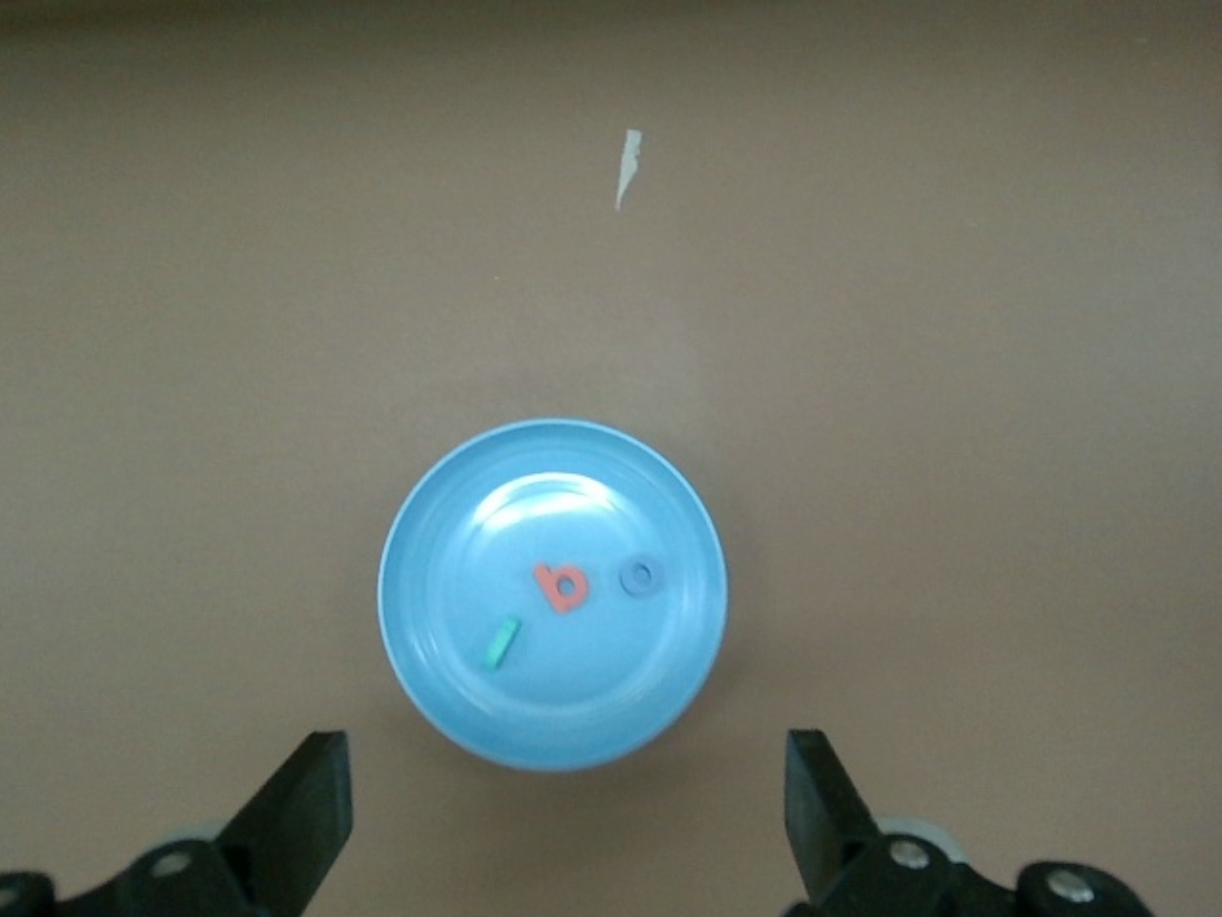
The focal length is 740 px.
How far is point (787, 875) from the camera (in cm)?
43.9
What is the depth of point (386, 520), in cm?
44.3
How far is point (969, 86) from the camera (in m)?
0.489
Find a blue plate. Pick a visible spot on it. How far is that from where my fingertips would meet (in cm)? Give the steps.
Where the fingertips would meet: pixel (570, 746), depth ≈ 16.4 cm
Blue plate: pixel (554, 581), depth ≈ 43.8 cm
Ahead = object depth - fingertip depth = 43.8 - 16.4 = 27.4 cm
Right of the fingertips ≈ -2.6 cm
Down from the fingertips ≈ 0.6 cm
Total distance = sqrt(ahead^2 + right^2 + down^2) = sqrt(27.4^2 + (-2.6)^2 + 0.6^2) = 27.5 cm
